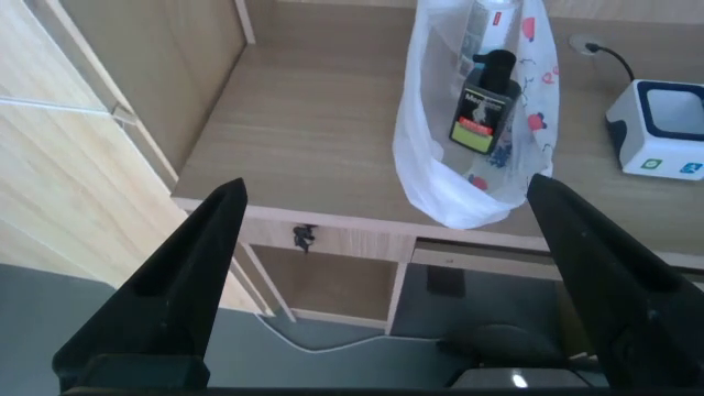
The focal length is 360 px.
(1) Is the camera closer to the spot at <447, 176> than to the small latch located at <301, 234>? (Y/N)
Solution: Y.
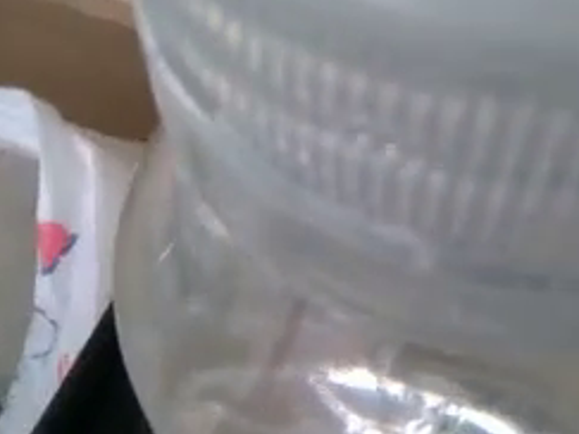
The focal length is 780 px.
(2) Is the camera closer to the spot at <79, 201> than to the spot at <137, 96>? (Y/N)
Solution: Y.
